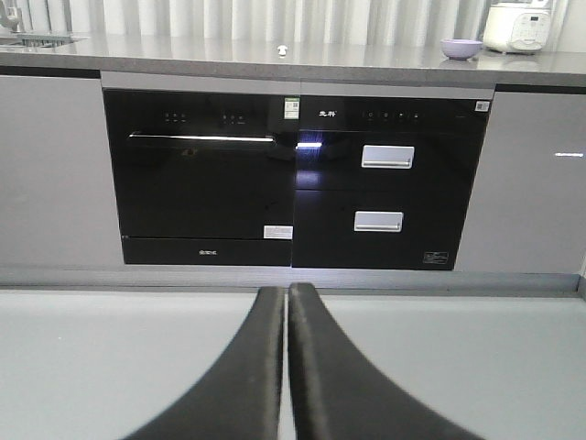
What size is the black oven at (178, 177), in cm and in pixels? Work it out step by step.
True size ≈ 57.2 cm
Opposite edges: (114, 176), (294, 179)
Apparent size = √((294 − 114)² + (179 − 176)²) = 180 px
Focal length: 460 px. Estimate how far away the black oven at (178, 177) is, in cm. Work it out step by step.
Distance from the camera = focal length × true size ÷ apparent size = 460 × 57.2 ÷ 180 = 146.2 cm
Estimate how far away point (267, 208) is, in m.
1.540
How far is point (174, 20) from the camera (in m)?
1.886
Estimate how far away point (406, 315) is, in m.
1.588
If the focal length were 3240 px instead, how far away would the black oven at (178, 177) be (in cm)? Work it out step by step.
Distance from the camera = focal length × true size ÷ apparent size = 3240 × 57.2 ÷ 180 = 1029.6 cm
